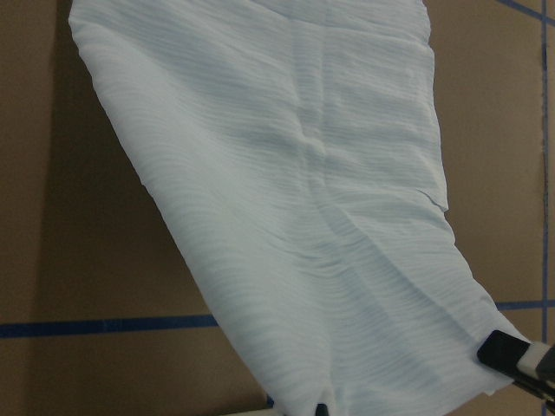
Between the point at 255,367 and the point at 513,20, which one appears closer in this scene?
the point at 255,367

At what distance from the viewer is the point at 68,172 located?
292 millimetres

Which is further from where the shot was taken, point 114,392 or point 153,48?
point 153,48

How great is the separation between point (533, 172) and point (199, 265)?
50.0 cm

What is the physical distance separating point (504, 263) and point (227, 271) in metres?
0.422

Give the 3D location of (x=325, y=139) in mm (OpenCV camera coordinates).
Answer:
(45, -66, 379)

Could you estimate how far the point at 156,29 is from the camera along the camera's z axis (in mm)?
319

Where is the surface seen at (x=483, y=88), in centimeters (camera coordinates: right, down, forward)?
(25.2, -14.9, 49.3)

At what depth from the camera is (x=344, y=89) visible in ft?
1.281

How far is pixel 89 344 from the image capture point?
29.3 centimetres

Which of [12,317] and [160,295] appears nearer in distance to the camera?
[12,317]

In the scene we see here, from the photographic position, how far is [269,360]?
0.179m

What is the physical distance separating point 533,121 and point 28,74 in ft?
1.886

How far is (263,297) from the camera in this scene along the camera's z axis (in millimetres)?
201

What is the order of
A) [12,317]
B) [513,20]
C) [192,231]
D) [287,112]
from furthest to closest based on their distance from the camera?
[513,20]
[287,112]
[12,317]
[192,231]

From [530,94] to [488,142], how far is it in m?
0.113

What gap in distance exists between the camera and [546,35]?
1.830 feet

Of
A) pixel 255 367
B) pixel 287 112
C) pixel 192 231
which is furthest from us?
pixel 287 112

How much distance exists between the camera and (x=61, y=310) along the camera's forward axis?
0.939ft

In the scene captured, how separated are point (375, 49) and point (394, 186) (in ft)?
0.458

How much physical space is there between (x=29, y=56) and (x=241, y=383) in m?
0.299

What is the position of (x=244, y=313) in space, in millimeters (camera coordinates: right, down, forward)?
(-16, 49, 192)

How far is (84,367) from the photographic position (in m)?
0.291
